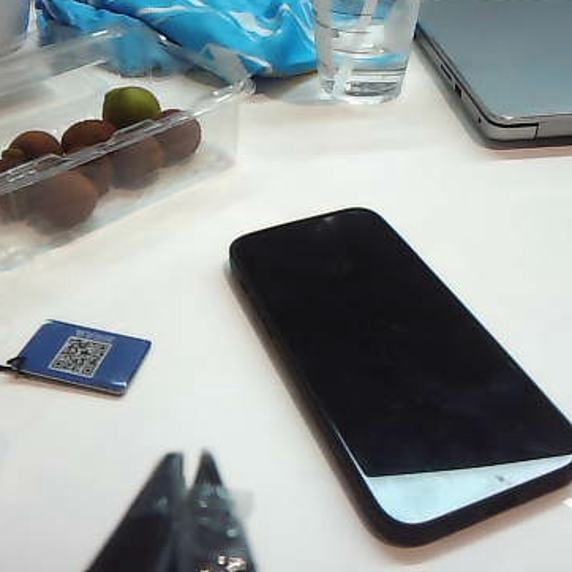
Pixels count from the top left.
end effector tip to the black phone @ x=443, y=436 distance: 7.1 inches
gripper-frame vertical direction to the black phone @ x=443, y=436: down
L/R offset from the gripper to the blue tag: 2.7 inches to the left
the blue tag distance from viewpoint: 11.7 inches
